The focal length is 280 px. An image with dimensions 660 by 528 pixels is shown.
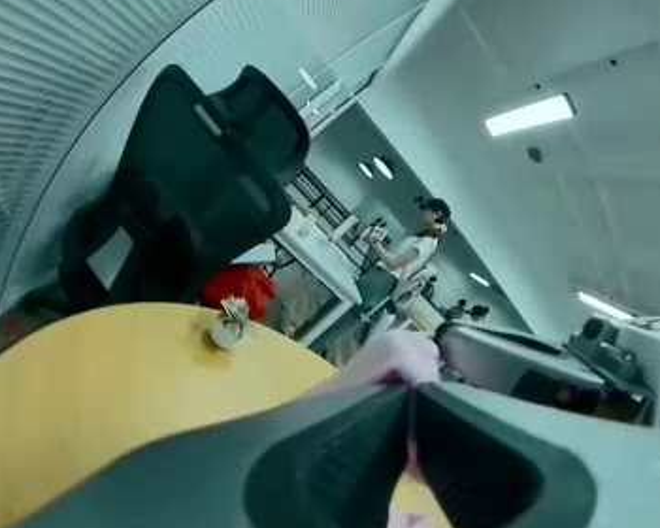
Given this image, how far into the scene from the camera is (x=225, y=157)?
1.957 ft

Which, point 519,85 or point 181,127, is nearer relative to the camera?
point 181,127

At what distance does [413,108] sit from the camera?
136.79 inches

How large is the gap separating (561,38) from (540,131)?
1.38 m

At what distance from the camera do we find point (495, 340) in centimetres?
13.9

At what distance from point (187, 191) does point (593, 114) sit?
3.50 m

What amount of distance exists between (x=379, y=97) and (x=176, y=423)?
13.255ft

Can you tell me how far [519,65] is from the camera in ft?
7.09

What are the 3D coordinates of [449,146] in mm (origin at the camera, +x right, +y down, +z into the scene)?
(1673, -1729, 3626)

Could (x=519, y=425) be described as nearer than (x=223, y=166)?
Yes

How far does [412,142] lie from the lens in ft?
11.91

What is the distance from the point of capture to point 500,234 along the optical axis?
4034mm

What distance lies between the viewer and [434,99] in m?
3.41

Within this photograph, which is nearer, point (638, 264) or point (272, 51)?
point (272, 51)

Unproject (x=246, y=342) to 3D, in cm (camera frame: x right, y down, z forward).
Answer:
(-17.6, 16.0, 59.7)

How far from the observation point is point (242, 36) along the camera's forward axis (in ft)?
2.46

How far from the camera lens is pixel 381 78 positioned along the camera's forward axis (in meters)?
3.14

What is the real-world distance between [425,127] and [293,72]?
2.88 metres

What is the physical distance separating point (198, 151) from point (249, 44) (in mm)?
524

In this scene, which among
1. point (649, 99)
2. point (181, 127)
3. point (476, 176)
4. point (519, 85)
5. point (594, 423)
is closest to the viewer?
point (594, 423)

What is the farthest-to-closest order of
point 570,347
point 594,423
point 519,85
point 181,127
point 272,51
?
point 519,85, point 272,51, point 181,127, point 570,347, point 594,423

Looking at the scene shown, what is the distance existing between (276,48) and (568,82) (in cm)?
293.6

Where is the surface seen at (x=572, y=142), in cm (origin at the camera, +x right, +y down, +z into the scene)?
(279.1, -145.5, 235.5)
